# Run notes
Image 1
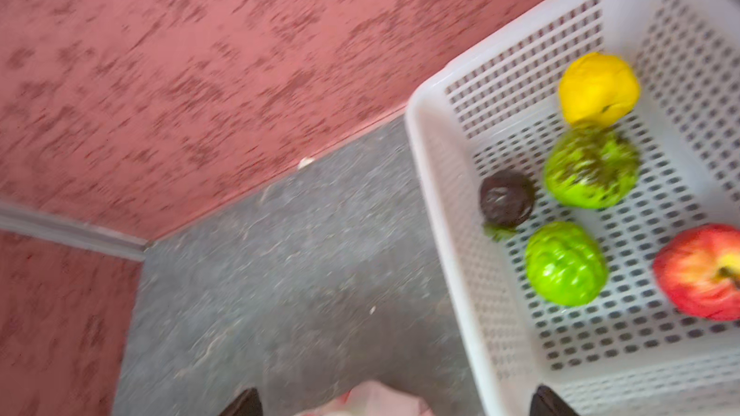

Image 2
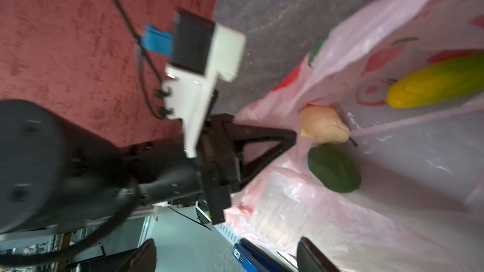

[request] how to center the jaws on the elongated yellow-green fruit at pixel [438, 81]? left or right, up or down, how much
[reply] right: 281 millimetres, up: 53 millimetres
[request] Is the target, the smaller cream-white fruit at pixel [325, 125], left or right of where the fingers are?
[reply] right
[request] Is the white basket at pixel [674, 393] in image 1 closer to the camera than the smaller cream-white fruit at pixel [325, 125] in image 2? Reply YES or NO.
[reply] YES
